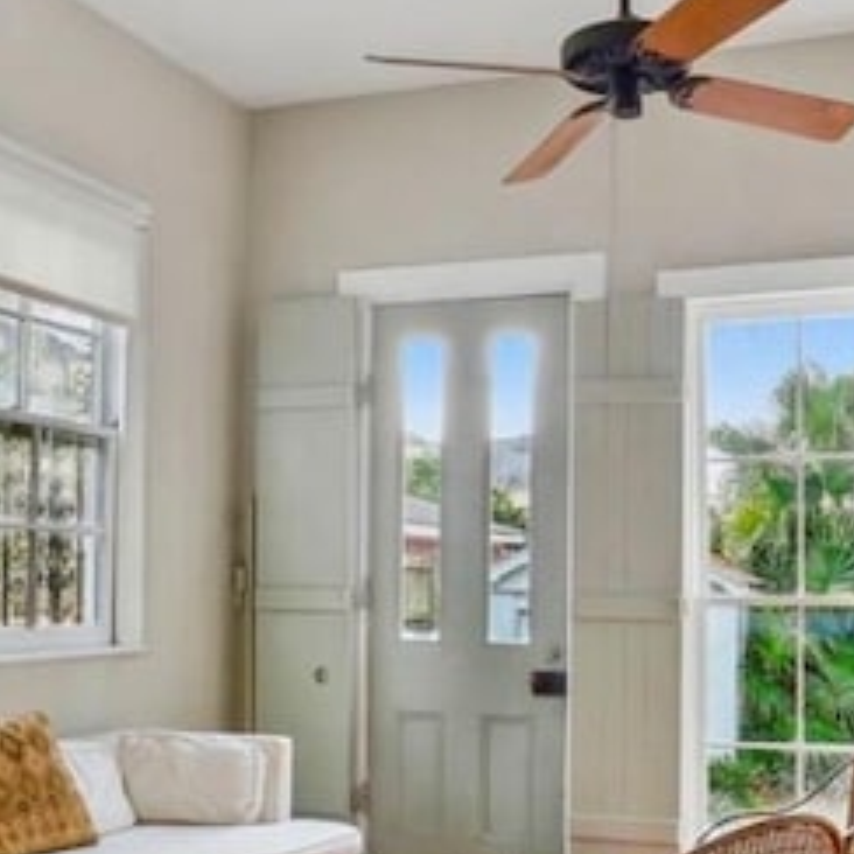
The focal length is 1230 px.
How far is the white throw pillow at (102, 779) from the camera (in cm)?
379.7
